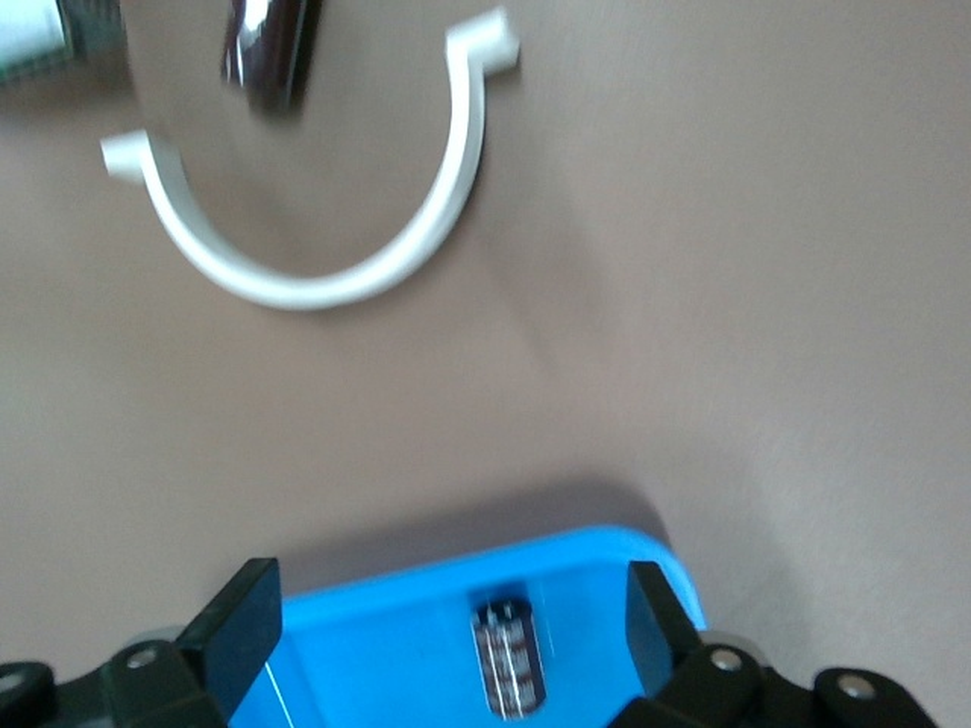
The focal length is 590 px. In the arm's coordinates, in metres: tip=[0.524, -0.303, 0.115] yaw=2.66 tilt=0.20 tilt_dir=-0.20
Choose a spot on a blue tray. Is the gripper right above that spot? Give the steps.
Blue tray: at (375, 652)
Spot straight below the gripper: (517, 464)
Offset right in the picture ≈ -0.079 m
Offset up in the picture ≈ -0.109 m
Picture right, in the arm's axes = (cos(yaw), sin(yaw)) = (cos(2.66), sin(2.66)) = (-0.886, 0.463)
Picture up, in the arm's axes = (-sin(yaw), cos(yaw)) = (-0.463, -0.886)
Move = offset right * picture right + offset up * picture up = -0.079 * (-0.886, 0.463) + (-0.109) * (-0.463, -0.886) = (0.120, 0.060) m
Target = tip + move = (0.524, -0.303) + (0.120, 0.060) = (0.644, -0.243) m
Distance to move = sqrt(0.120^2 + 0.060^2) = 0.134 m
Lined up (within 0.02 m)? 0.134 >= 0.02, so no
